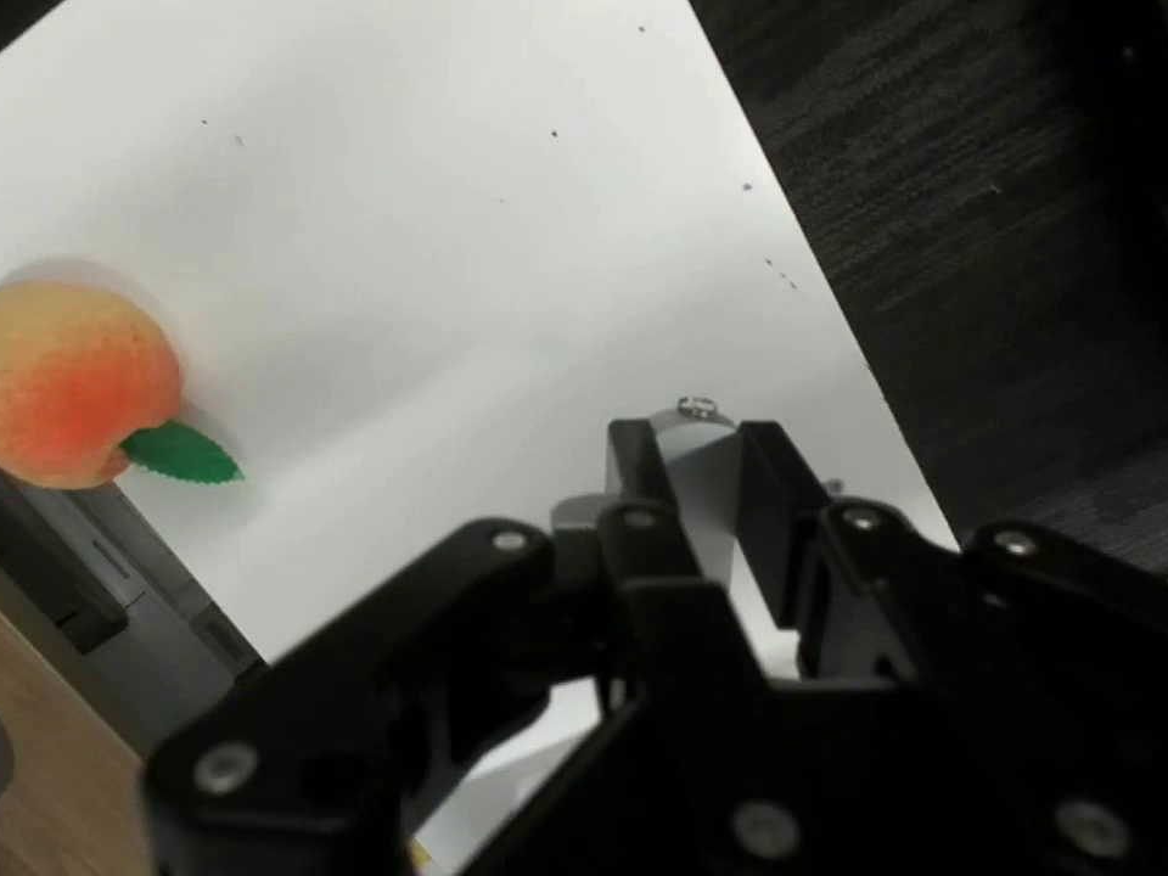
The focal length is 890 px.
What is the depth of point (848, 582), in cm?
11.2
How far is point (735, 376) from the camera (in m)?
0.35
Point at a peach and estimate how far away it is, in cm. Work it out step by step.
Location: (68, 383)
Edges: (90, 285), (99, 486)
Apparent size = √((99 - 90)² + (486 - 285)²) = 201 px
Physical size ≈ 7.3 cm
Depth = focal length · physical size / apparent size = 890 · 7.3 / 201 = 32.3 cm
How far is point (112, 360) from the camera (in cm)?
31.0
